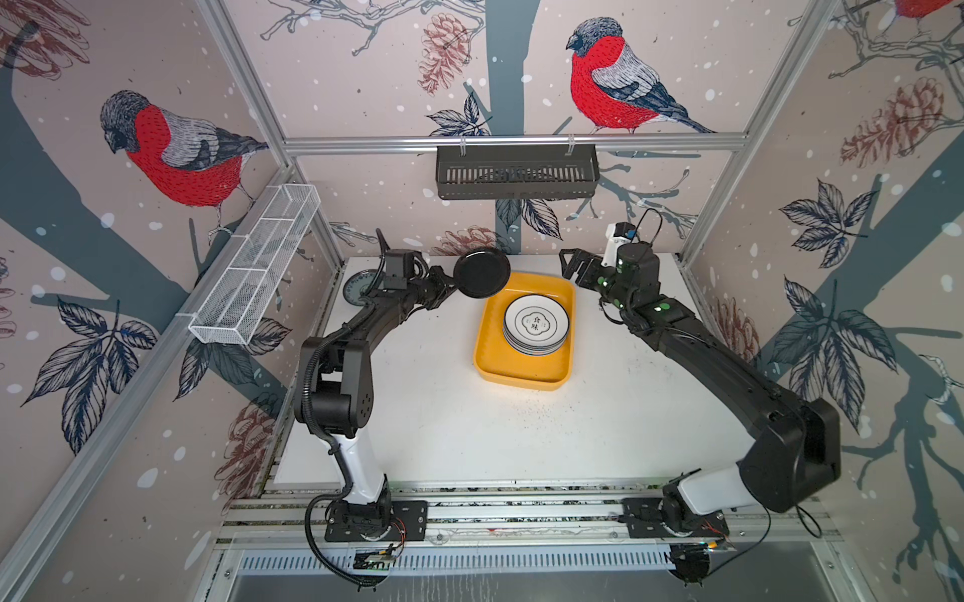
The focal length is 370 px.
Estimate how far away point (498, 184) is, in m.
1.063
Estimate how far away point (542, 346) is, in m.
0.949
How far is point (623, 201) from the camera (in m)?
1.118
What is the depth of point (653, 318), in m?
0.576
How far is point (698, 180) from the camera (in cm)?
104.8
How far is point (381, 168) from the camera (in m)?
1.029
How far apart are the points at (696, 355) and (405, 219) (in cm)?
91.1
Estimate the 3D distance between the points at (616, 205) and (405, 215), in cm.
65.7
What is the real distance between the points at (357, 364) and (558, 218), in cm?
81.6
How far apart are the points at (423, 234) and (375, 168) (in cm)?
26.0
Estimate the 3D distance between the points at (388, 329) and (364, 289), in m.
0.525
